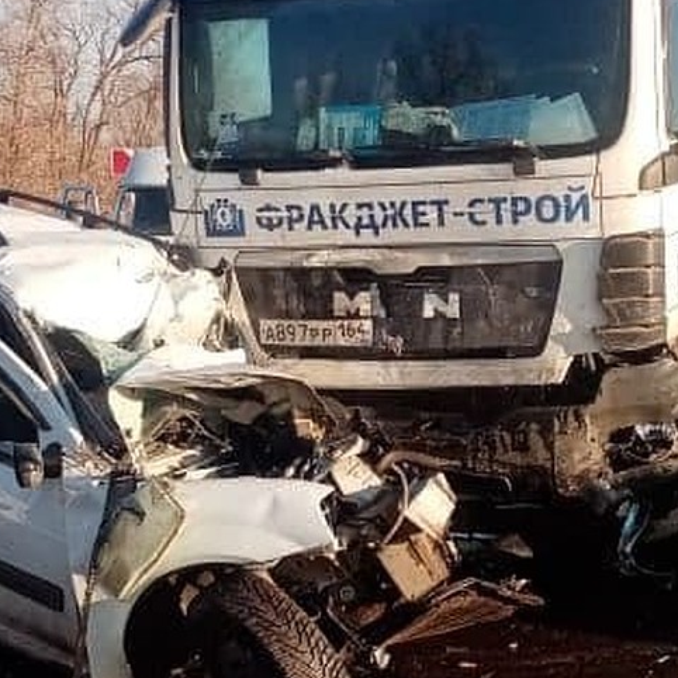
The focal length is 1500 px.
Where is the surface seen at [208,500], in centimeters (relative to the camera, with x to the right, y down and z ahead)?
(-45, 57, 525)

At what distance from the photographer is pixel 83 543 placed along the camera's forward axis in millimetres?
5294

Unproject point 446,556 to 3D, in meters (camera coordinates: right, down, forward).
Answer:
(0.42, 0.86, 5.84)

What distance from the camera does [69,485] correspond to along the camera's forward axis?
538cm

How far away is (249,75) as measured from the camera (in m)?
7.03

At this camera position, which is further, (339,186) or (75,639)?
(339,186)

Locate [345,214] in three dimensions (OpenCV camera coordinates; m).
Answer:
(0.03, -0.55, 6.70)

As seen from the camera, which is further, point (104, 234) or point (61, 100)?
point (61, 100)

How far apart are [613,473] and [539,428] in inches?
17.0

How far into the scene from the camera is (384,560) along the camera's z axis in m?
5.61

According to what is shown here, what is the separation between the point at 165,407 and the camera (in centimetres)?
591

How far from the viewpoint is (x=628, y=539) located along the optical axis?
6812 mm

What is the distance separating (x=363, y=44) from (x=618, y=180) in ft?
4.41

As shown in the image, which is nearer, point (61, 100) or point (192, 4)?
point (192, 4)

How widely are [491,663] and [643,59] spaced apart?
8.62ft

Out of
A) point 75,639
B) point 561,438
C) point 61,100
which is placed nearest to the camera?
point 75,639

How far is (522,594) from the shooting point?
6029mm

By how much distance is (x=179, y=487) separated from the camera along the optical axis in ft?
17.4

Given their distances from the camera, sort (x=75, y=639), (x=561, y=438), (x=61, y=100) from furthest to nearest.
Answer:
(x=61, y=100) → (x=561, y=438) → (x=75, y=639)

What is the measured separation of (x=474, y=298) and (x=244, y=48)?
1.62 metres

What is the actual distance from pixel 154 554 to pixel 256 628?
0.43 meters

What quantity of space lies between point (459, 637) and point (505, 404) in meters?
1.07

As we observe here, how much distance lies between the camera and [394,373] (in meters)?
6.70
